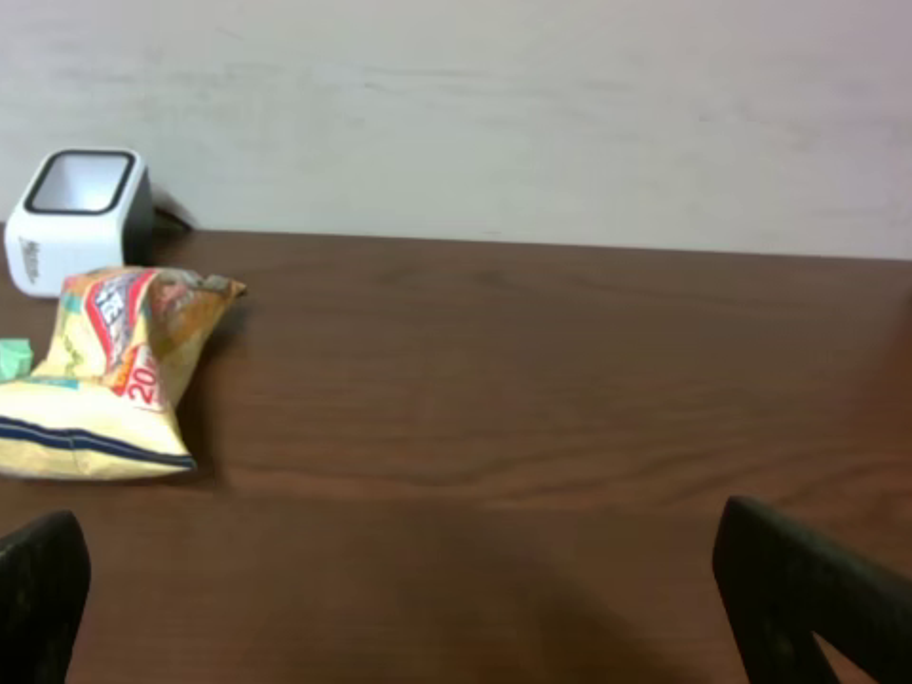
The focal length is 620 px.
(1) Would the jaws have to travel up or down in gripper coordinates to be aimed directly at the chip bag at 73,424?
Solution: down
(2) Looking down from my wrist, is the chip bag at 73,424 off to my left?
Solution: yes
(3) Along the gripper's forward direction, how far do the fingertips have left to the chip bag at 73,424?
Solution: 6.7 inches
